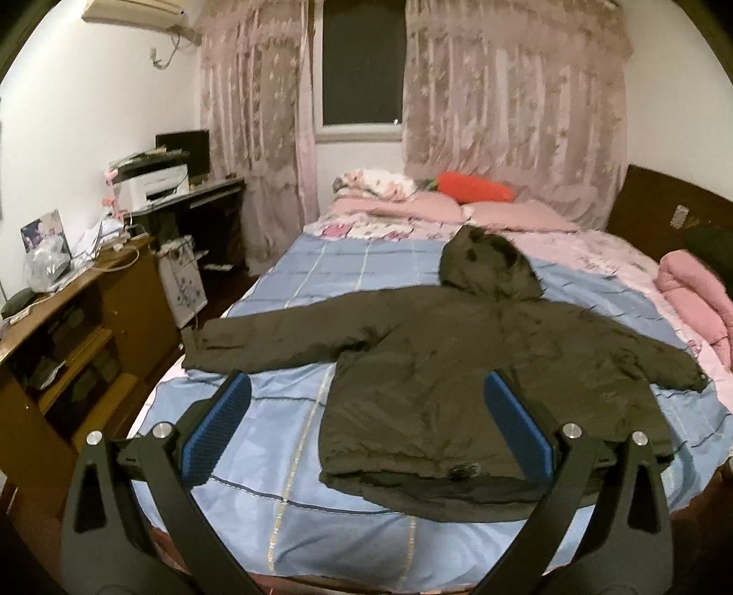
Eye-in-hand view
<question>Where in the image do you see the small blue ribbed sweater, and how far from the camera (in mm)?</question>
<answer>small blue ribbed sweater not found</answer>
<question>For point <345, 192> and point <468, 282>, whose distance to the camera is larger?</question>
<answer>point <345, 192></answer>
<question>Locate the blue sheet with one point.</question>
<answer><283, 440></answer>
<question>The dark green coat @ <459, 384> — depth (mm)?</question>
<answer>409</answer>
